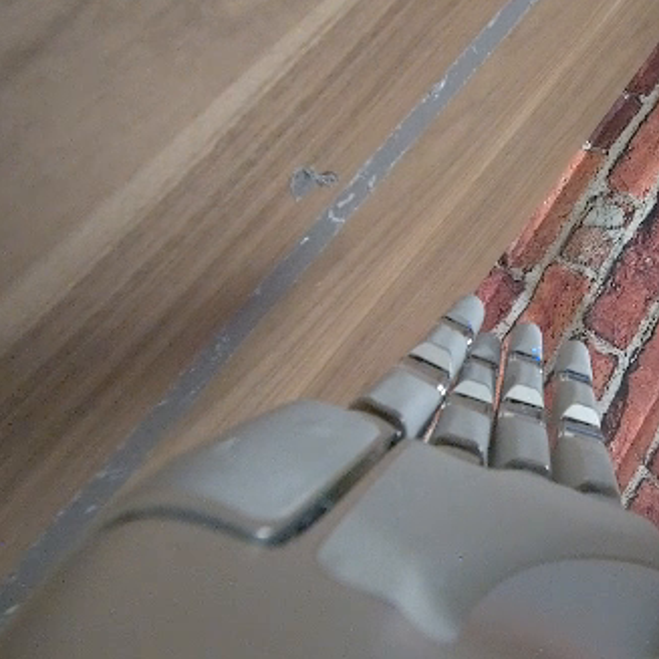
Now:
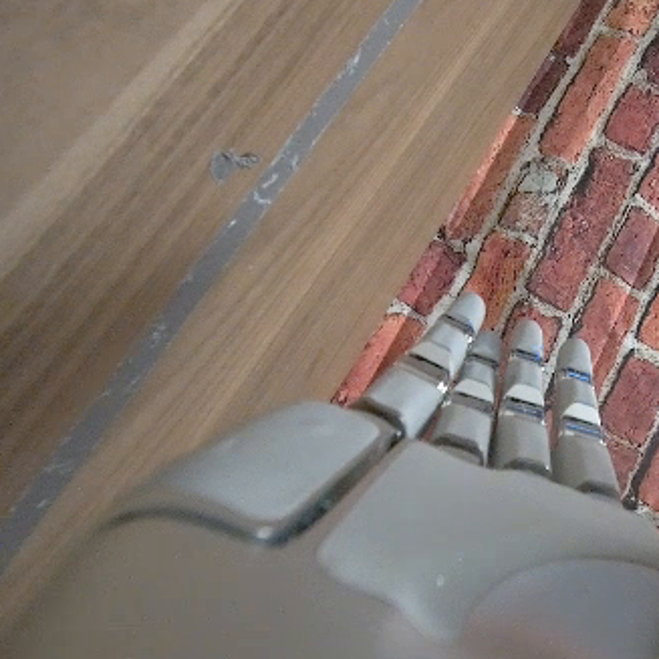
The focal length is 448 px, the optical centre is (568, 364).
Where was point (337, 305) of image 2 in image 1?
[396, 326]
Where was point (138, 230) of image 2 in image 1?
[213, 242]
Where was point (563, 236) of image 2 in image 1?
[625, 272]
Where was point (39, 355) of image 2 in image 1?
[103, 361]
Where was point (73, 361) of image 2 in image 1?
[136, 369]
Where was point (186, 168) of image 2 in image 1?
[266, 182]
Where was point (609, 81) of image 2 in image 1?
out of view
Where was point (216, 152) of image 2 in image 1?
[297, 168]
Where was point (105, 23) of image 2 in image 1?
[204, 33]
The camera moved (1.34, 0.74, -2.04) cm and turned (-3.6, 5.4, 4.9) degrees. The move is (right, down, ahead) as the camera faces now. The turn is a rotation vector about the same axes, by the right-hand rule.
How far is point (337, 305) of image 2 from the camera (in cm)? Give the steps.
Match in image 1: (396, 326)
Lens distortion: small
Without the rotation = (396, 326) rotated by (3.6, -5.4, -4.9) degrees = (340, 313)
Disparity in y = 313 - 305 = 8 px, too small to triangulate
Estimated depth ≈ 37.1 cm
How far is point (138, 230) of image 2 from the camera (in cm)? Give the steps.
Match in image 1: (213, 242)
Lens distortion: small, but non-square pixels can throw off triangulation
Estimated depth ≈ 17.9 cm
